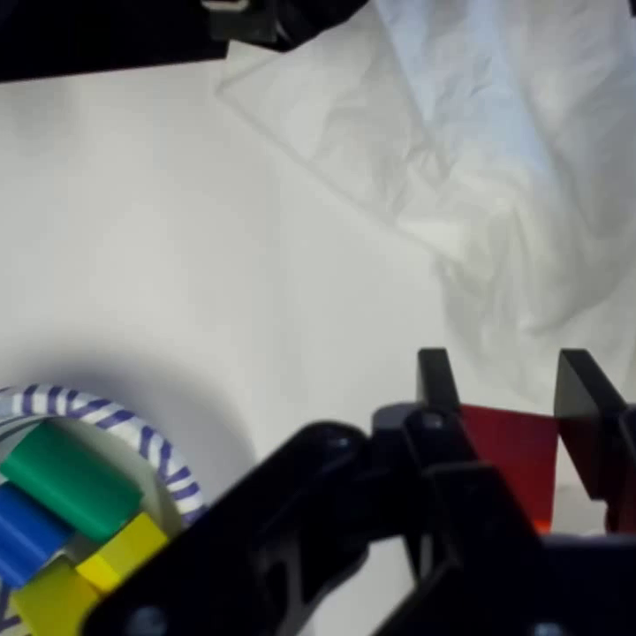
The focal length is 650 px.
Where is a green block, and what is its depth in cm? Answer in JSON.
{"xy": [50, 466], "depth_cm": 29.7}
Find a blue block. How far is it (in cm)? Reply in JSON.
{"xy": [11, 535], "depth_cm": 29.5}
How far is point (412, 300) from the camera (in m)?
0.308
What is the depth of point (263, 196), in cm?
30.0
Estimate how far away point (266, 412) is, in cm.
32.3
